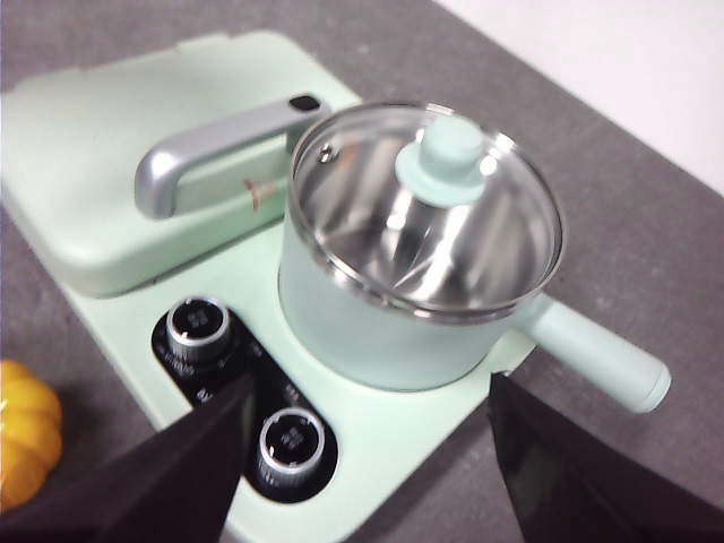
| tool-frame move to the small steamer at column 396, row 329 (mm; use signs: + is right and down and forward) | 12, 47, 121 |
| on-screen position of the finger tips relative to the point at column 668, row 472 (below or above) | above |
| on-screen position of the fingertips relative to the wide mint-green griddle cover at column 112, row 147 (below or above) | below |
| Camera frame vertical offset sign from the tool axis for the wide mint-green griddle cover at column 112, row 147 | up |
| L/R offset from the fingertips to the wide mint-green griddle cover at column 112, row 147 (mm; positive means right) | -167 |
